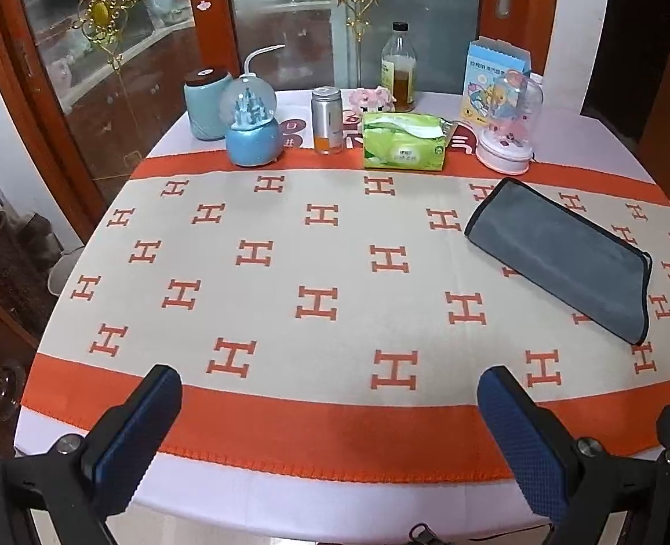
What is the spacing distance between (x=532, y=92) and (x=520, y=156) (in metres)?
0.12

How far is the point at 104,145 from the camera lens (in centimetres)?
101.9

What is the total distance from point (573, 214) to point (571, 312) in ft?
0.65

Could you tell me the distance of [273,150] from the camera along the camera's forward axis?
1.915 feet

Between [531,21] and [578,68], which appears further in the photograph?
[578,68]

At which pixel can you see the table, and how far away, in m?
[328, 490], 0.284 m

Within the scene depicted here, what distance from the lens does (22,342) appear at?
998 mm

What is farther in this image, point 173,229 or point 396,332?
point 173,229

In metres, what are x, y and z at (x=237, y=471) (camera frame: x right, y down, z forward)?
(-0.091, 0.190, 0.294)

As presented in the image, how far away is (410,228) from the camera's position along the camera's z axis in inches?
19.13

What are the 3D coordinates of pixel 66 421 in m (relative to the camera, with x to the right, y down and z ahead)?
(-0.319, 0.180, 0.310)

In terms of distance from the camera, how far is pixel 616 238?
448 mm

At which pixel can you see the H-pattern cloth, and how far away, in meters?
(317, 253), 0.462 meters

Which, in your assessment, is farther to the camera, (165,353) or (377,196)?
(377,196)

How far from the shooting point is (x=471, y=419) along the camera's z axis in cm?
31.8

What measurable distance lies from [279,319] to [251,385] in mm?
84

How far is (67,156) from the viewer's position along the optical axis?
3.260ft

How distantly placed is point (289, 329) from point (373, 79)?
0.74 metres

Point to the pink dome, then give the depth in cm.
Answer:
(508, 131), 52.9 cm

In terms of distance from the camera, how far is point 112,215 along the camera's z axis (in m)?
0.54
